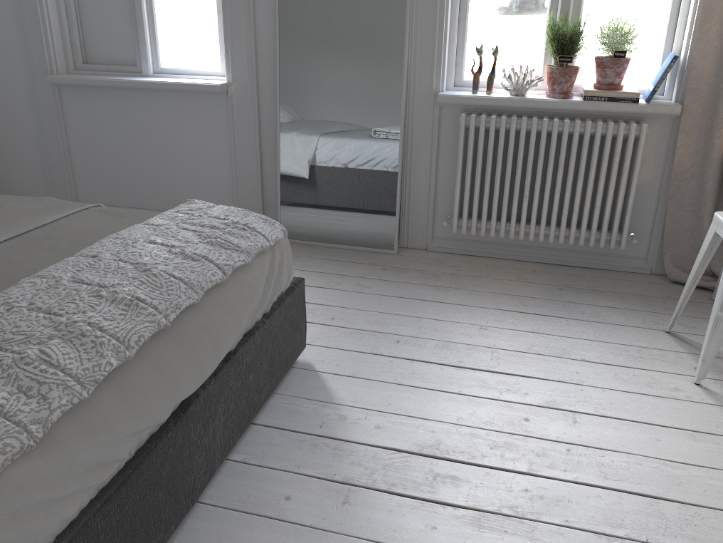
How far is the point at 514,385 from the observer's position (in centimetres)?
218

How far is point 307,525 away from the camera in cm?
158

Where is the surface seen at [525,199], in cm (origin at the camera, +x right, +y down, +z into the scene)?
(79, -35, 305)

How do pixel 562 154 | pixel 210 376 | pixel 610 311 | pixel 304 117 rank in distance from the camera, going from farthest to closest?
pixel 304 117
pixel 562 154
pixel 610 311
pixel 210 376

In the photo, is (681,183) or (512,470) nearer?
(512,470)

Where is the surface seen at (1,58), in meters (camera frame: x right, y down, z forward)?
(-2.10, -1.24, 3.68)

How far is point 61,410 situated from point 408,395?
4.05ft

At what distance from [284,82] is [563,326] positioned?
5.96 ft

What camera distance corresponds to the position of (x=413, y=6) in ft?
9.72

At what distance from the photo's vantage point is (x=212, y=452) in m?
1.66

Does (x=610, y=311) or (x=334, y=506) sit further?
(x=610, y=311)

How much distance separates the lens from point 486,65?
3110mm

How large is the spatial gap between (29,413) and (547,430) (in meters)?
1.46

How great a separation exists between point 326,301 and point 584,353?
3.55ft

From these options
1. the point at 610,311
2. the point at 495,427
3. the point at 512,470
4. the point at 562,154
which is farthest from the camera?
the point at 562,154

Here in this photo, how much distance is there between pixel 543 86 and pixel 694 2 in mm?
701

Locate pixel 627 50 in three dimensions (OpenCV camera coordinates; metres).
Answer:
(1.17, -0.97, 2.78)

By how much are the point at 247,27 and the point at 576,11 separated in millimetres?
1605

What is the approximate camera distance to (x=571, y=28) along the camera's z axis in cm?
277

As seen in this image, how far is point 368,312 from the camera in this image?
269 centimetres

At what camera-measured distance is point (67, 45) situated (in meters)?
3.62

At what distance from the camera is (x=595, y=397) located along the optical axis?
83.3 inches

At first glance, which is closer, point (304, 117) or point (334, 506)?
point (334, 506)
